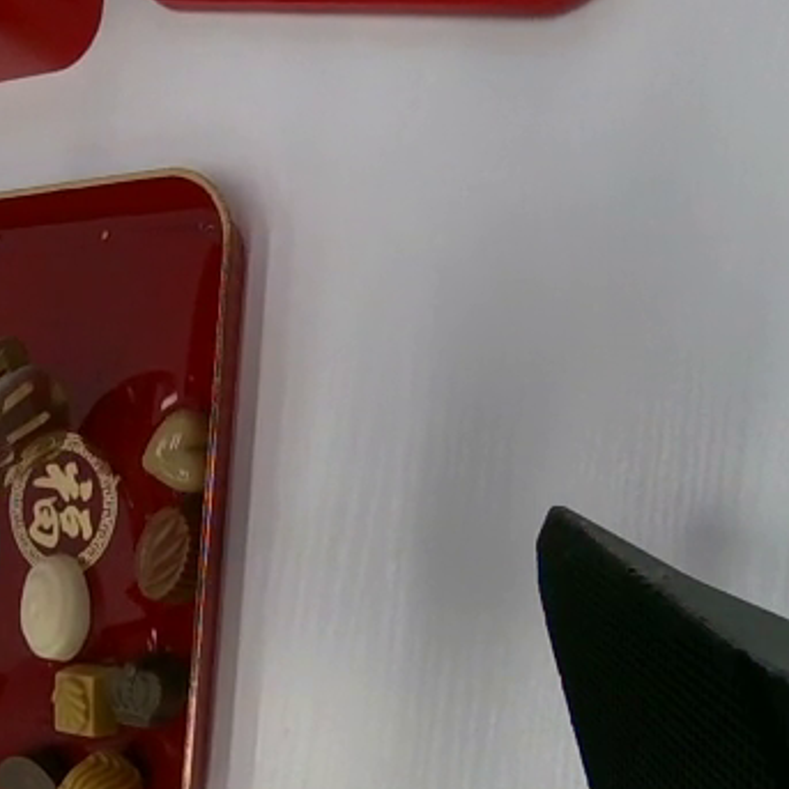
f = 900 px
> With x growing to the right, is centre_x minus the red rectangular tray @ (24, 14)'s x less than zero?
no
> Suppose the image is mirrored so that its top and bottom trade places. Is the red rectangular tray @ (24, 14) then on the left or right side?
left
